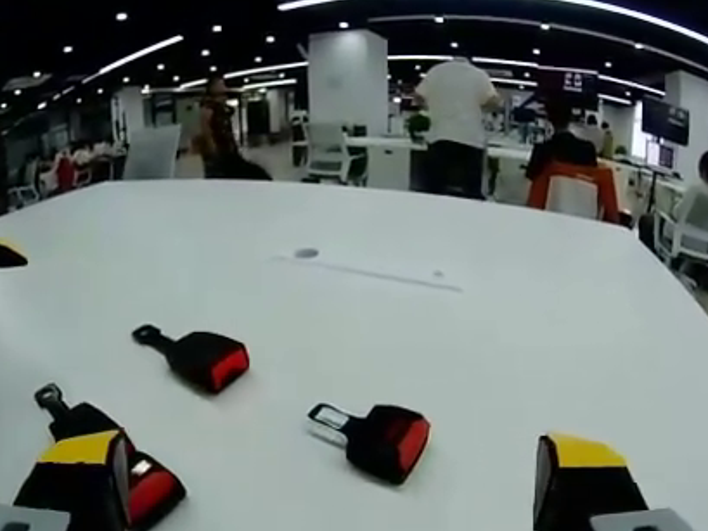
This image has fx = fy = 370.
[INFO] distance between the surface at column 52, row 210 and the surface at column 14, row 343: 118 centimeters
[INFO] the surface at column 134, row 196-the surface at column 366, row 95 closer to camera: the surface at column 134, row 196
[INFO] closer to camera (the surface at column 52, row 210 vs the surface at column 393, row 485): the surface at column 393, row 485
